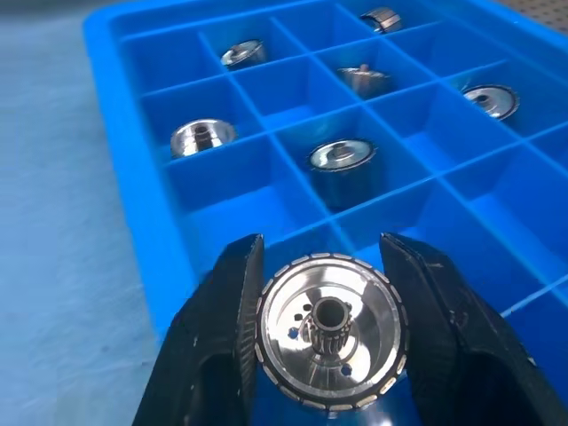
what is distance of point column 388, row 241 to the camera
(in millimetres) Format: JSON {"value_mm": 102}
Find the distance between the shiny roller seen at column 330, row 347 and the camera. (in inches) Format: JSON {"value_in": 3.4}
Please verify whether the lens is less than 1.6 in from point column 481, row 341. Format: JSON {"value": false}
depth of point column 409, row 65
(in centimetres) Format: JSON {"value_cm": 20.5}
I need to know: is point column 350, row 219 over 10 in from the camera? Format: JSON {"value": false}
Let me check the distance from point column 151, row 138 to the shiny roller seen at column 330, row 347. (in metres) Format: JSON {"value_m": 0.117}
